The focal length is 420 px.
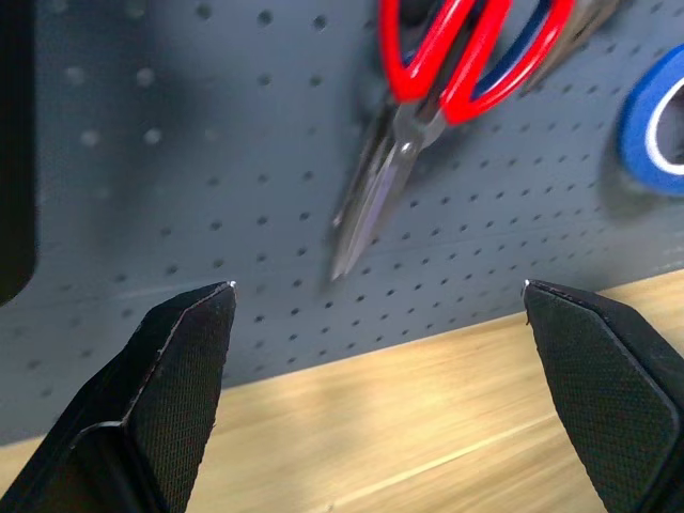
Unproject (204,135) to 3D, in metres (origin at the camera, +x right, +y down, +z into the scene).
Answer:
(-0.060, -0.054, 0.185)

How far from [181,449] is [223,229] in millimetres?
160

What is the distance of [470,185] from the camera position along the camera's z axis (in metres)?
0.27

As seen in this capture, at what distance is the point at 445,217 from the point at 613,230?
0.19 metres

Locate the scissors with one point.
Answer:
(428, 95)

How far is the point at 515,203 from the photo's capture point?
0.969 ft

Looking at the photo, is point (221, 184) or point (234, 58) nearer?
point (234, 58)

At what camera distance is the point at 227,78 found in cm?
17.4

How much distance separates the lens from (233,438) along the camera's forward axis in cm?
26.7

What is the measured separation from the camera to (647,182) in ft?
1.02

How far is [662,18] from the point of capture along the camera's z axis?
24.5 cm

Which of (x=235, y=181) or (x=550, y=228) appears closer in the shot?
(x=235, y=181)

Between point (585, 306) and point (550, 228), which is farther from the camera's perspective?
point (550, 228)

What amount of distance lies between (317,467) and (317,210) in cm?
15.9

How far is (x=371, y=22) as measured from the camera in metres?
0.18

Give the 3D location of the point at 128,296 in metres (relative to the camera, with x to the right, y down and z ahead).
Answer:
(-0.115, 0.021, 0.226)

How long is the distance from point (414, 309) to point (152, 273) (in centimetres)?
19.2

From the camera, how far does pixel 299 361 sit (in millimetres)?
311
